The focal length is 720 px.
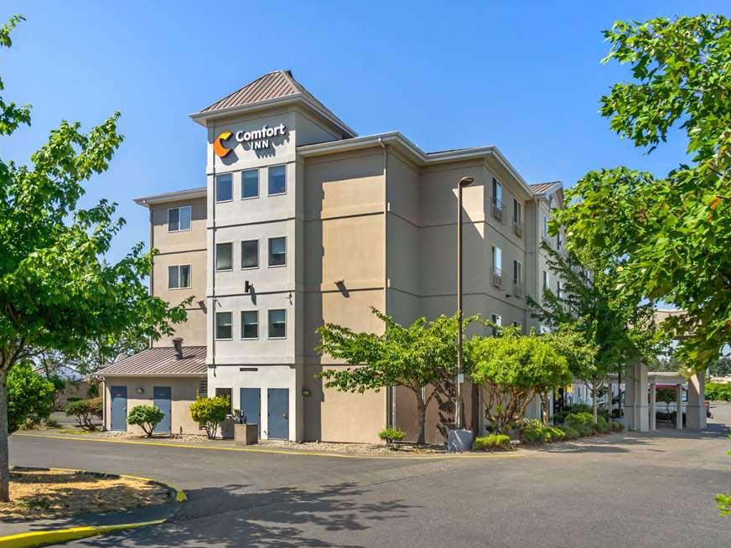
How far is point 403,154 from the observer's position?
103 feet

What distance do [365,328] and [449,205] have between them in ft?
22.6

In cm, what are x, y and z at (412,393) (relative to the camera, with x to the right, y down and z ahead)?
(199, 501, 3031)

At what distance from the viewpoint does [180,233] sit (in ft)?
126

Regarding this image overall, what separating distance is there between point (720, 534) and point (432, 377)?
1556 centimetres

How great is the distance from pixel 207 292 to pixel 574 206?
2684cm

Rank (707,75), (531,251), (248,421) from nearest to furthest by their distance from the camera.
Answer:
1. (707,75)
2. (248,421)
3. (531,251)

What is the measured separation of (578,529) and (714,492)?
5.97 m

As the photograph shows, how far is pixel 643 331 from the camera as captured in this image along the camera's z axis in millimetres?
36423

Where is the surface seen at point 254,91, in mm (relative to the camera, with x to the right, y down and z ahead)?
(-5136, -8431, 33398)

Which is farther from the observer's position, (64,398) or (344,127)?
(64,398)

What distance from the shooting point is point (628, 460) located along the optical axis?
2197 centimetres

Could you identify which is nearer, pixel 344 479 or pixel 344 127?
pixel 344 479

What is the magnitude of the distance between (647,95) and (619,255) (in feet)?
6.36

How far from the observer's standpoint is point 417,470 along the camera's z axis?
1934 cm

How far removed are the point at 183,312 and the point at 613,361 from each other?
1002 inches

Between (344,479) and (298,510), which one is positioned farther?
(344,479)

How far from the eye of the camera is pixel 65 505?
1331 centimetres

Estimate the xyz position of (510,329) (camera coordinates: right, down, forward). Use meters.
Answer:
(5.62, 2.16, 28.05)

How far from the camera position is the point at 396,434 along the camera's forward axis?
87.8ft

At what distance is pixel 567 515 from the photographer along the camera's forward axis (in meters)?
12.6

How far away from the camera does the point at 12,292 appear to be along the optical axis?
39.0ft

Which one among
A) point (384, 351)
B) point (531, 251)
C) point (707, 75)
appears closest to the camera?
point (707, 75)
